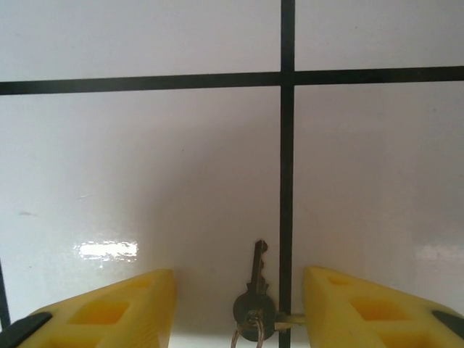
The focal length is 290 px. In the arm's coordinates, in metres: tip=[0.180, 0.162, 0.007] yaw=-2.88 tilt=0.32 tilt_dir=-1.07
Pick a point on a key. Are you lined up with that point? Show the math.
Key: pixel (255, 290)
Spot straight below the gripper: (238, 281)
Offset right in the picture ≈ 0.006 m
Offset up in the picture ≈ -0.003 m
Picture right, in the arm's axes = (cos(yaw), sin(yaw)) = (cos(-2.88), sin(-2.88)) = (-0.966, -0.259)
Picture up, in the arm's axes = (-sin(yaw), cos(yaw)) = (0.259, -0.966)
Move = offset right · picture right + offset up · picture up = 0.006 · (-0.966, -0.259) + (-0.003) · (0.259, -0.966) = (-0.007, 0.001) m
New position = tip + move = (0.180, 0.162) + (-0.007, 0.001) = (0.173, 0.163) m
Length of the move = √((-0.007)² + 0.001²) = 0.007 m
Lined up (within 0.02 m)? 0.007 < 0.02, so yes
